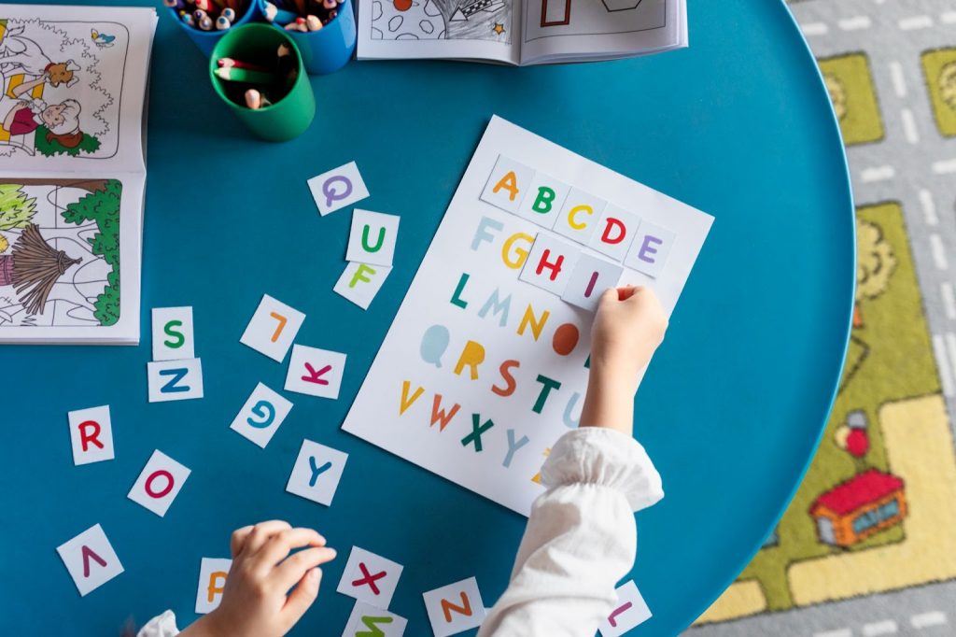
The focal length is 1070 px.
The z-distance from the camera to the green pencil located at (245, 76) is 832 mm.
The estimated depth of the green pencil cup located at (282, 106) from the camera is 832 mm.
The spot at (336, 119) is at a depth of 899 mm.
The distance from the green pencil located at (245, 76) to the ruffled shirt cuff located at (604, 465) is 409 mm.
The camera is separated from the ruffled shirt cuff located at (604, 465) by 806 mm.
